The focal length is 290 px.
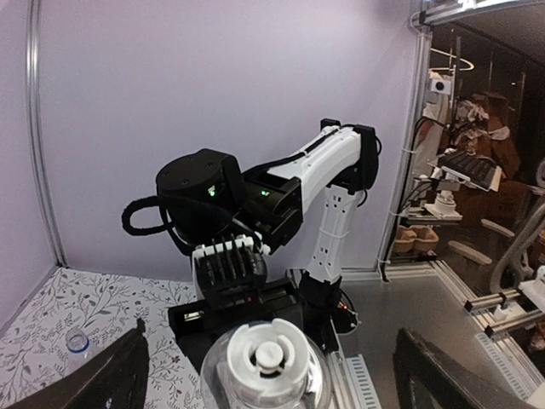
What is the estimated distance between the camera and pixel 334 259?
535 mm

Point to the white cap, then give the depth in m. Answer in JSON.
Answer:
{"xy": [265, 359], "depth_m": 0.091}

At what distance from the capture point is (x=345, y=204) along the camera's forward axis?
1.650 ft

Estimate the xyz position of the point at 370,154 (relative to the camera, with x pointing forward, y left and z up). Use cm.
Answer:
(45.7, -16.5, 7.7)

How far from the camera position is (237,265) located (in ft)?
0.467

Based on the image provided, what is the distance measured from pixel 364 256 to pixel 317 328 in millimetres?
320

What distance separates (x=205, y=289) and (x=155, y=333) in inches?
21.57

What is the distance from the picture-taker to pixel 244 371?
3.55 inches

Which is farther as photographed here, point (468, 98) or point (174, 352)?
point (468, 98)

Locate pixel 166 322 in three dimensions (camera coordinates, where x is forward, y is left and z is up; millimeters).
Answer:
(601, 238, -279)

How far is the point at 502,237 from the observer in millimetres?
1404

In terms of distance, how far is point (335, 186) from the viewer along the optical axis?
1.651ft

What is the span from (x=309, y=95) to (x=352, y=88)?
0.109m

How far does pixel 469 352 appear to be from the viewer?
0.520 meters

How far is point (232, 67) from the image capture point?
62.4cm

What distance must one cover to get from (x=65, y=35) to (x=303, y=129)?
689mm

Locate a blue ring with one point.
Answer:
(77,343)

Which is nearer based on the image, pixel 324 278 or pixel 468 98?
pixel 324 278

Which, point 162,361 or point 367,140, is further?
point 162,361
